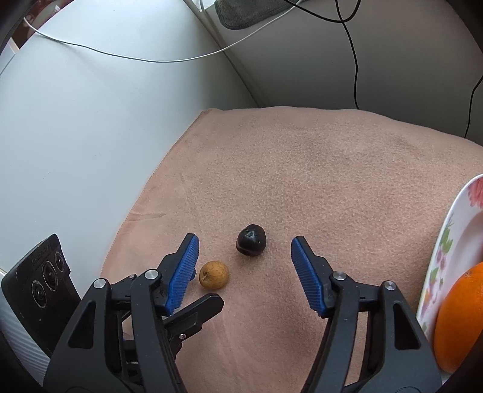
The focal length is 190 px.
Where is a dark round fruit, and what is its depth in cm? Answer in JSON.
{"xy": [252, 239], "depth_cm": 14.0}
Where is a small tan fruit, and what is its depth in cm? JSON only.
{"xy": [213, 273], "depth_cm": 14.2}
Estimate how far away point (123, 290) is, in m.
0.065
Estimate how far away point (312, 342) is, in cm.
9.2
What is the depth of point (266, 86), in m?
0.379
